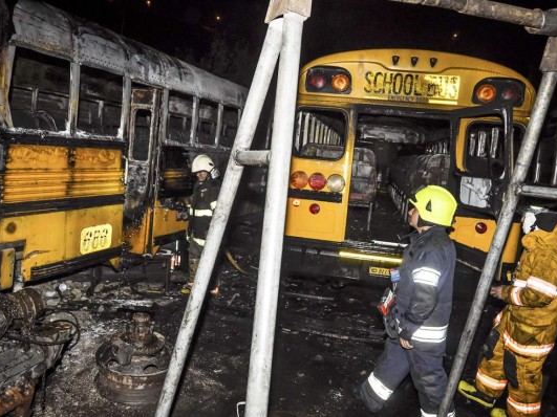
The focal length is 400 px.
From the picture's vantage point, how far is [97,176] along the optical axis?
491 centimetres

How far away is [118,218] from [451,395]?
452 centimetres

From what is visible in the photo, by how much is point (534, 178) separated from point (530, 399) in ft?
13.3

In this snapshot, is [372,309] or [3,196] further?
[372,309]

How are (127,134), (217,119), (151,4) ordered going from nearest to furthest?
(127,134), (217,119), (151,4)

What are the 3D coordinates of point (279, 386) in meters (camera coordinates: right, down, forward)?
(0.01, 1.68, 3.75)

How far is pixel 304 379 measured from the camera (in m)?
3.89

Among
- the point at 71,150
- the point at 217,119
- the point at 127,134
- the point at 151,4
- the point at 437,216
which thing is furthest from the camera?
the point at 151,4

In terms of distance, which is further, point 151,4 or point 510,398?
point 151,4

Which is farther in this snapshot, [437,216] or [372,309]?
[372,309]

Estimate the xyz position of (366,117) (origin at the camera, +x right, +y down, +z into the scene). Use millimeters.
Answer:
(1857, -1913, 8385)

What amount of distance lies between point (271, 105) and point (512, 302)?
334 inches

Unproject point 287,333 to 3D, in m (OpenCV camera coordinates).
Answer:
(0.11, 1.50, 4.74)

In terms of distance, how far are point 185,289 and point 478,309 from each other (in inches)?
172

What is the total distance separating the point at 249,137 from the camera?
175cm

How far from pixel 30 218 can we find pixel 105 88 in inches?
129

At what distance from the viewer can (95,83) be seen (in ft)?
21.5

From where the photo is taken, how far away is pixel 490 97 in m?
4.95

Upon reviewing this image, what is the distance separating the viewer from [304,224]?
544 centimetres

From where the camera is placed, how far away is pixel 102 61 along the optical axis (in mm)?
4728

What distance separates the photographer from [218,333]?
4.67 meters

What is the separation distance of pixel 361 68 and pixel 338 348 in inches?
137

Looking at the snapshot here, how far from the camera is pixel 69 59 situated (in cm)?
432
